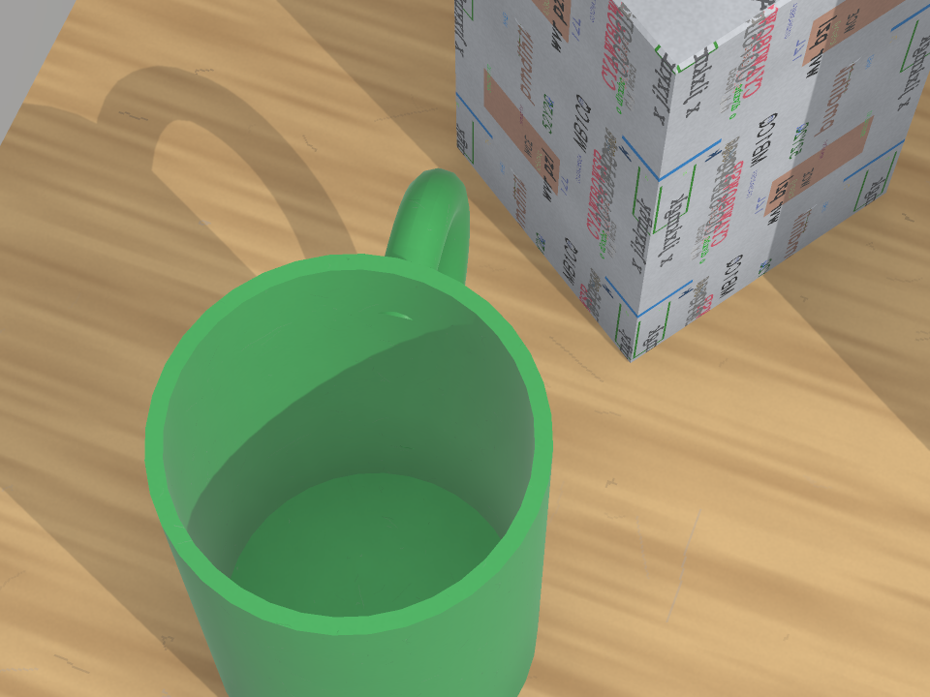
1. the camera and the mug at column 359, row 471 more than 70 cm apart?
no
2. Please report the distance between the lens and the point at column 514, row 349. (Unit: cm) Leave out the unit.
38.4
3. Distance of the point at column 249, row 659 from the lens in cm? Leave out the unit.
39.7
